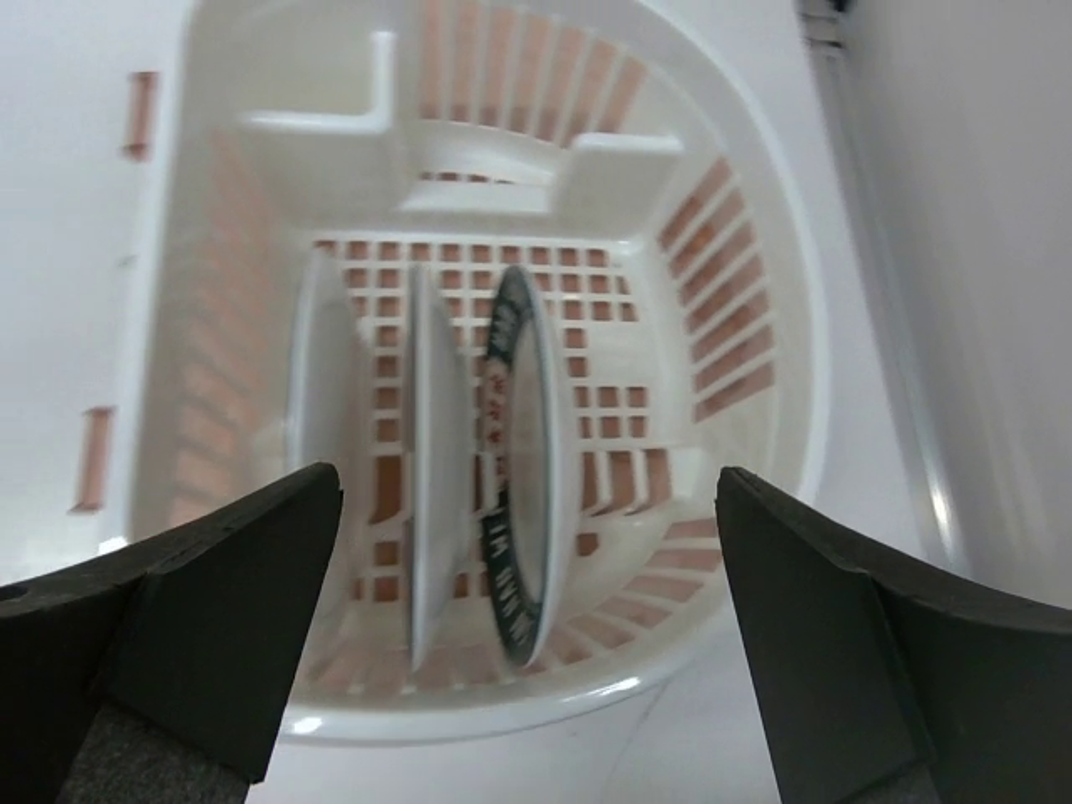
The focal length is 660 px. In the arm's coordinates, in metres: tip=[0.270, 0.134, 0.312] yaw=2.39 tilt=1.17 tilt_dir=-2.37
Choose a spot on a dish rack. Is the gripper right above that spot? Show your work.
Dish rack: pixel (575, 143)
Going straight down, the gripper lands at: (486, 555)
Error right in the image ~ 0.044 m
Error up in the image ~ 0.248 m
Image right, in the arm's axes = (cos(yaw), sin(yaw)) = (cos(2.39), sin(2.39)) = (-0.731, 0.683)
Image up, in the arm's axes = (-sin(yaw), cos(yaw)) = (-0.683, -0.731)
Move = error right * image right + error up * image up = 0.044 * (-0.731, 0.683) + 0.248 * (-0.683, -0.731) = (-0.202, -0.151) m
New position = tip + move = (0.270, 0.134) + (-0.202, -0.151) = (0.068, -0.017) m
Length of the move = sqrt((-0.202)**2 + (-0.151)**2) = 0.252 m
Lined up (within 0.02 m)? 0.252 >= 0.02, so no
